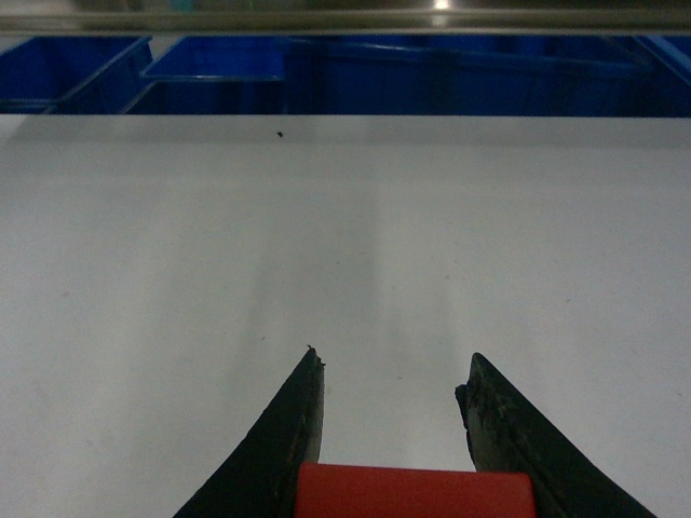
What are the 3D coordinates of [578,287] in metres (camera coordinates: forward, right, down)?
(0.250, 0.129, 0.011)

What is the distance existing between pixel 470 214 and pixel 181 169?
211mm

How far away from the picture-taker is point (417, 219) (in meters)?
0.284

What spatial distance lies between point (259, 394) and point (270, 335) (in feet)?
0.109

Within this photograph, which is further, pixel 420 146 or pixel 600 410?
pixel 420 146

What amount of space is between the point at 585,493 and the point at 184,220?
0.278 metres

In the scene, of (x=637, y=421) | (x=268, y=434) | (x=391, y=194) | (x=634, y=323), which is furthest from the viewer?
(x=391, y=194)

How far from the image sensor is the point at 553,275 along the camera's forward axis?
255 mm

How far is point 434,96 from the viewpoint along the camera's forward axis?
0.593 m

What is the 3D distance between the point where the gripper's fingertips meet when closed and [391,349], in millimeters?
127

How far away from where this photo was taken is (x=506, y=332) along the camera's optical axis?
231 mm

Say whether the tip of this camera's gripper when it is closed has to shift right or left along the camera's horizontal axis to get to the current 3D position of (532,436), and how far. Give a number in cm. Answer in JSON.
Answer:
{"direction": "right", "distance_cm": 2.1}

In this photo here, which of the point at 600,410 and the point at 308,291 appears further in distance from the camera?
the point at 308,291

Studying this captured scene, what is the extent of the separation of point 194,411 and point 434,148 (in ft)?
0.808

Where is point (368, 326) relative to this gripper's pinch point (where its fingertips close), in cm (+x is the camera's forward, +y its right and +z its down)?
(13.3, -0.1, 0.8)

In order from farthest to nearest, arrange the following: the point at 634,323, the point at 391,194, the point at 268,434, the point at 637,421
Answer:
the point at 391,194, the point at 634,323, the point at 637,421, the point at 268,434

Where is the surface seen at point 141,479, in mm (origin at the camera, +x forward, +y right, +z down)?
(189, -94, 93)

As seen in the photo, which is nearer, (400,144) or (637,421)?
(637,421)

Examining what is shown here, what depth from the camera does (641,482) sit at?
0.185m

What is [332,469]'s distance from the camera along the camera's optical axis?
0.066 metres

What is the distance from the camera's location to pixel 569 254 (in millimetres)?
265

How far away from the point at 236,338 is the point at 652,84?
2.095 ft

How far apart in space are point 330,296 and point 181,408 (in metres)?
0.095

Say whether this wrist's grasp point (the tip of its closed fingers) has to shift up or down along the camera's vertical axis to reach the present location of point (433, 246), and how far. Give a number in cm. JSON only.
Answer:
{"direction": "up", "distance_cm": 3.7}

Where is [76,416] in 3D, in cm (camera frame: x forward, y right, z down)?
(20.8, -13.4, 7.1)

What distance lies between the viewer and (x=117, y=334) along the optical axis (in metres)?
0.236

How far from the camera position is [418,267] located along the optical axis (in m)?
0.259
